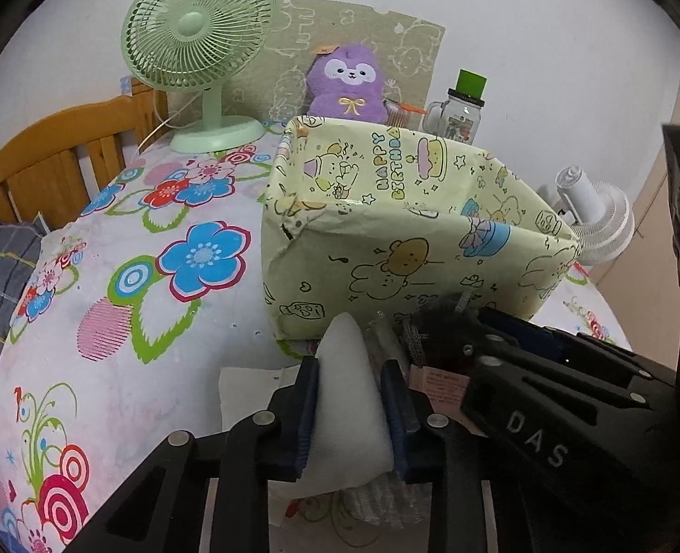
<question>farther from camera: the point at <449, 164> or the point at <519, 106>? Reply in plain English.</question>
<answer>I'd go with the point at <519, 106>.</answer>
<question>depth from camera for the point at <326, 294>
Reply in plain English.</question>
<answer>Close to 0.135 m.</answer>
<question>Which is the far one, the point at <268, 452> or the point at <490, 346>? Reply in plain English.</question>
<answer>The more distant is the point at <490, 346>.</answer>
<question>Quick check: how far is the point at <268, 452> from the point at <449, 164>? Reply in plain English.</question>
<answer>Looks like 0.268 m.</answer>
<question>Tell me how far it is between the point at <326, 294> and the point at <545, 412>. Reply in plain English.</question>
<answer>0.106 m</answer>
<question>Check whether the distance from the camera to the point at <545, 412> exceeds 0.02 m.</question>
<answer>Yes</answer>
